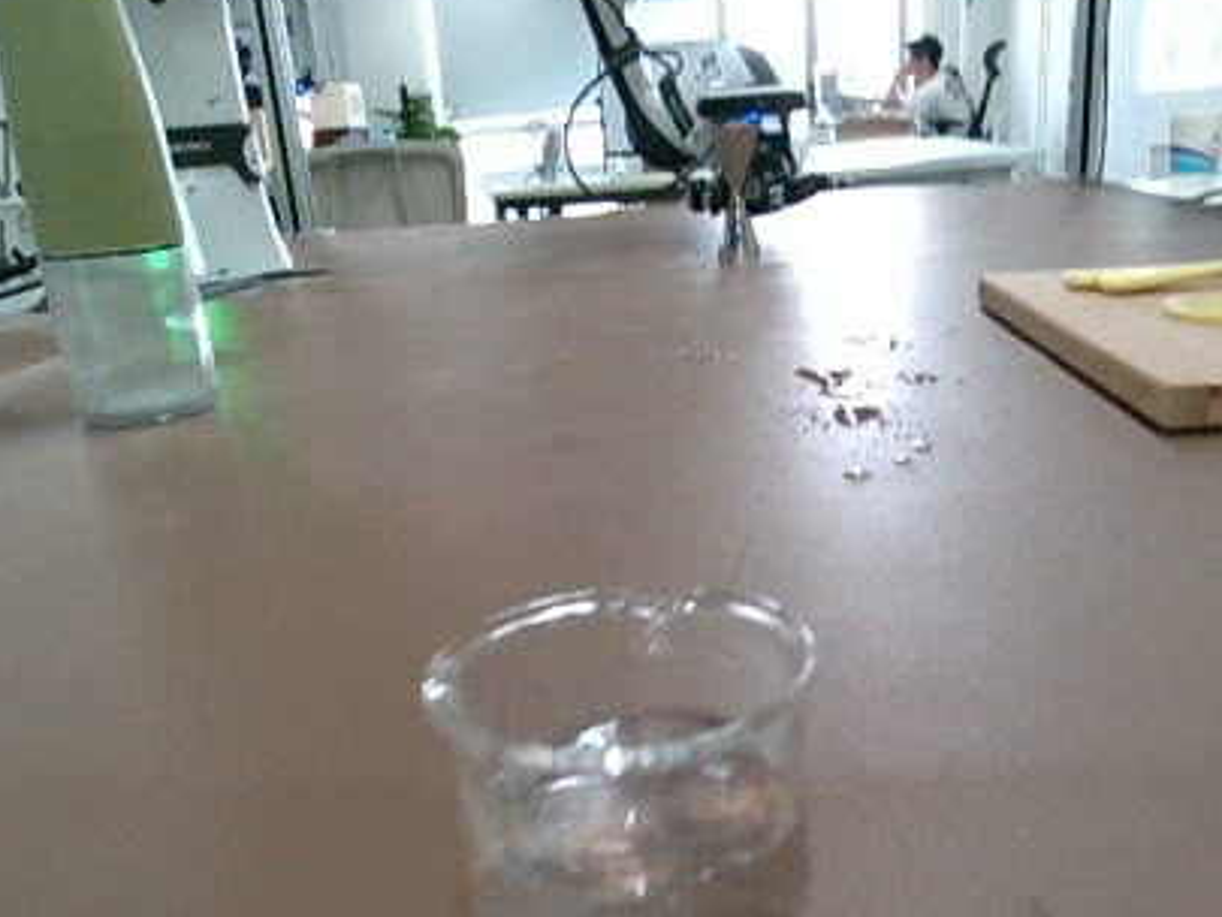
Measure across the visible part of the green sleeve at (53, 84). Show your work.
Physical span: about 6.0 cm
Opposite edges: (6, 95), (141, 64)
Span in the image = sqrt((141 - 6)^2 + (95 - 64)^2) = 139 px
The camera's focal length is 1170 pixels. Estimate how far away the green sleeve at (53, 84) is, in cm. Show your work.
Distance = focal length * physical span / span in the image = 1170 * 6.0 / 139 = 50.5 cm
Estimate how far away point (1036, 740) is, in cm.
23.5
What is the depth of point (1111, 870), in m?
0.194
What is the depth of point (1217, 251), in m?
0.880
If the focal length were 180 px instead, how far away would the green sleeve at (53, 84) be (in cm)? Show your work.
Distance = focal length * physical span / span in the image = 180 * 6.0 / 139 = 7.8 cm
